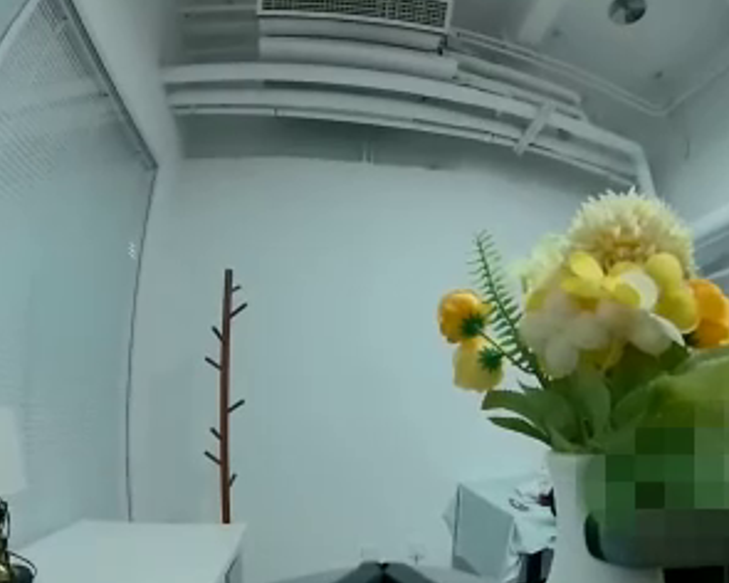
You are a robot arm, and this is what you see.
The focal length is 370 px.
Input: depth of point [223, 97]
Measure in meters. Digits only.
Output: 1.37
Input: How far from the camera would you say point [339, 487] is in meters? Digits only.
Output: 1.41
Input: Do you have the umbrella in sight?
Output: No
